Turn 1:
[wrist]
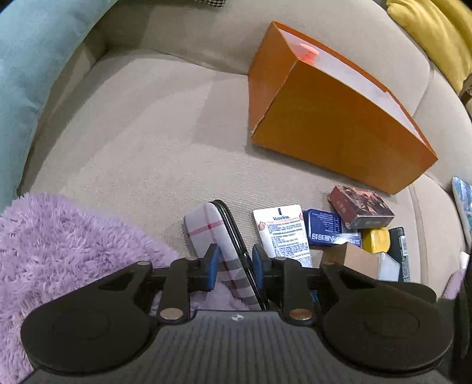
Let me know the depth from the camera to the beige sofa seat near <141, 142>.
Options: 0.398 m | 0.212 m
0.212 m
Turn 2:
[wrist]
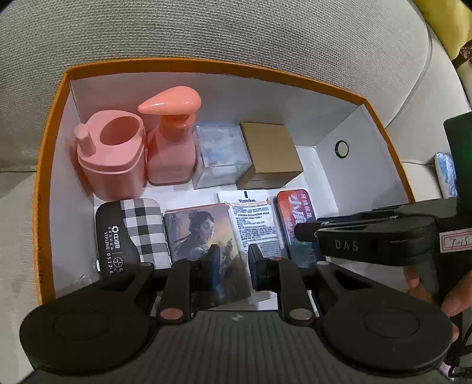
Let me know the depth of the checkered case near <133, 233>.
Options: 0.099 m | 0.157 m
0.157 m
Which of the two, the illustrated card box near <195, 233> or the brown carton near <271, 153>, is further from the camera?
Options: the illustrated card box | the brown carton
the brown carton
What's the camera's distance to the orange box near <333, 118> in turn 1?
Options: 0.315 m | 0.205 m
0.205 m
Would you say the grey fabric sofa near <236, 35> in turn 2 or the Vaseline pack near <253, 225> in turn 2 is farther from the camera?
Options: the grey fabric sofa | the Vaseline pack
the Vaseline pack
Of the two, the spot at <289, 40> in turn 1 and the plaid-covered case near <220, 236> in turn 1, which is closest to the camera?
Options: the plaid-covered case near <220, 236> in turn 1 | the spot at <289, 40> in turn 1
the plaid-covered case near <220, 236> in turn 1
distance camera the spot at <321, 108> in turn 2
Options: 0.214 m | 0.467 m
0.214 m
